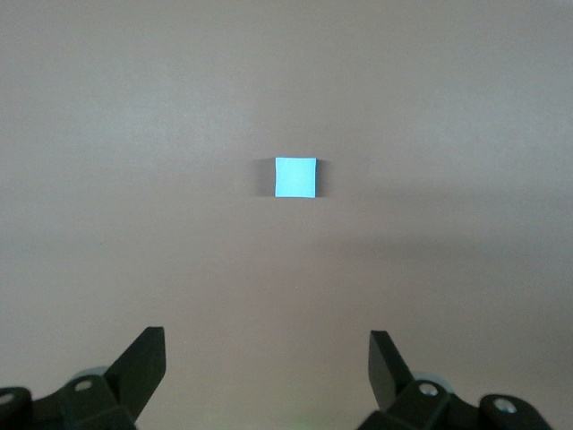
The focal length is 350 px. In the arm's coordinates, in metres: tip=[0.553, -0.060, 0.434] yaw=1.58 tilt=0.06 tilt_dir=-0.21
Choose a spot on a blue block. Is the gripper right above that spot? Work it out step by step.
Blue block: at (295, 177)
Going straight down, the gripper lands at: (286, 218)
Gap right in the picture ≈ 0.018 m
Gap up in the picture ≈ 0.071 m
Picture right, in the arm's axes = (cos(yaw), sin(yaw)) = (cos(1.58), sin(1.58)) = (-0.009, 1.000)
Picture up, in the arm's axes = (-sin(yaw), cos(yaw)) = (-1.000, -0.009)
Move = gap right * picture right + gap up * picture up = 0.018 * (-0.009, 1.000) + 0.071 * (-1.000, -0.009) = (-0.071, 0.017) m
New position = tip + move = (0.553, -0.060) + (-0.071, 0.017) = (0.482, -0.043) m
Length of the move = sqrt((-0.071)^2 + 0.017^2) = 0.073 m
Lined up (within 0.02 m)? 0.073 >= 0.02, so no
